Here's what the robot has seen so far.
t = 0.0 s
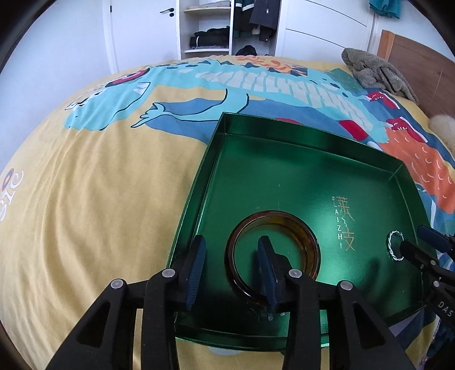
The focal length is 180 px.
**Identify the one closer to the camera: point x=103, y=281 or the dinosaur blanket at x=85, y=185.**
point x=103, y=281

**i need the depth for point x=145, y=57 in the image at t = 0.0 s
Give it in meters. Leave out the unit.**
1.330

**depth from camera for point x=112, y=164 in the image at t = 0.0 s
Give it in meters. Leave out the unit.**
0.181

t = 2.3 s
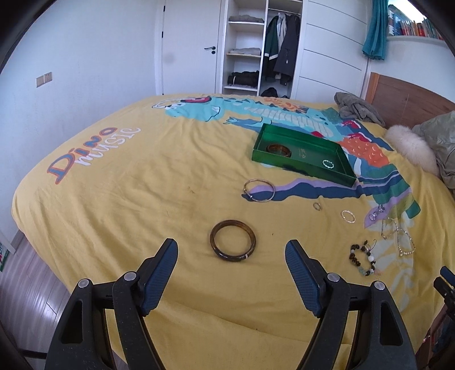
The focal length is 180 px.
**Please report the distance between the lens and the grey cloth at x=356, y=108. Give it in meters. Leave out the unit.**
0.729

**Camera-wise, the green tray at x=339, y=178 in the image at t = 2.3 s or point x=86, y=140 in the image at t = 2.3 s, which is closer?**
green tray at x=339, y=178 in the image at t = 2.3 s

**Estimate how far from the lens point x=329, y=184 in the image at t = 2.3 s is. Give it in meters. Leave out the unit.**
0.407

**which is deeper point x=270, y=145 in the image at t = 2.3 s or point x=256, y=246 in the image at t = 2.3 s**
point x=270, y=145 in the image at t = 2.3 s

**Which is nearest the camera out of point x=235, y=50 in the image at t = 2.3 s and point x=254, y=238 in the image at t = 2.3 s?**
point x=254, y=238 in the image at t = 2.3 s

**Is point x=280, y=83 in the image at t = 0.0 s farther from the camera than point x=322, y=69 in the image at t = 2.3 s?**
No.

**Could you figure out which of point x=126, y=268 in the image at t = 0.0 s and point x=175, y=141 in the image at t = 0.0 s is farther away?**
point x=175, y=141 in the image at t = 0.0 s

